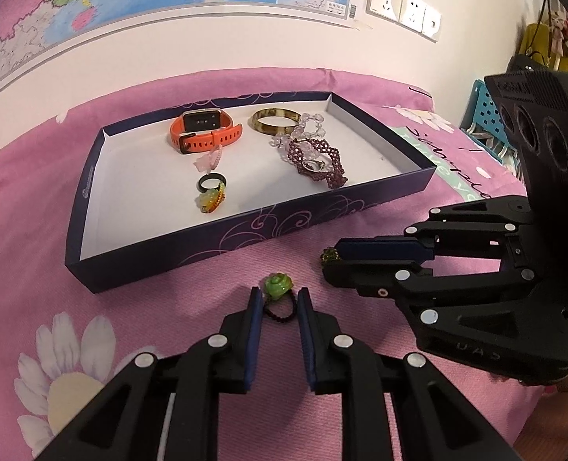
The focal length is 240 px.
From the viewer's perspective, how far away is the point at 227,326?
0.302 ft

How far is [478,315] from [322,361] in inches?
2.38

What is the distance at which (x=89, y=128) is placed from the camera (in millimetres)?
233

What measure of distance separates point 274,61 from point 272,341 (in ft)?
1.277

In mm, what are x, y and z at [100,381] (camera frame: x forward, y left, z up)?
(80, 96, -80)

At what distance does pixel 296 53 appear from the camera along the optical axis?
1.058 ft

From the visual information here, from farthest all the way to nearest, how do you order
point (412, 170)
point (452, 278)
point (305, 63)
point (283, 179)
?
point (305, 63), point (412, 170), point (283, 179), point (452, 278)

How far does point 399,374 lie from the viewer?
64 mm

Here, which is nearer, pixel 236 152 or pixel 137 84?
pixel 236 152

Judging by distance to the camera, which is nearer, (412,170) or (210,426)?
(210,426)

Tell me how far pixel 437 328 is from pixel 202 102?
11.13 inches

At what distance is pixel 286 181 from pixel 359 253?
92 millimetres

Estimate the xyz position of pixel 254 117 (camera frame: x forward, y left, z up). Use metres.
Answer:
(0.251, 0.033, 0.128)

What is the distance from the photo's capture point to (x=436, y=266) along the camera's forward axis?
156 millimetres

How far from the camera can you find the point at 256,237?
0.146 metres

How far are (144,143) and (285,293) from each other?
0.215m

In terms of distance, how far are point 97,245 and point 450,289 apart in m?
0.204

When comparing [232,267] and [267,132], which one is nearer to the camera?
[232,267]

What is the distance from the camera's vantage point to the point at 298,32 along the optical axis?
0.961ft

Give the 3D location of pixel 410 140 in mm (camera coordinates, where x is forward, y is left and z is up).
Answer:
(296, -182, 129)

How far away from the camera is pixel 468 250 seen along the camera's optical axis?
10.8 centimetres

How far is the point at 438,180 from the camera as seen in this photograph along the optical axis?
23.9cm

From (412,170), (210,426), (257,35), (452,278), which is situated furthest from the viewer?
(257,35)
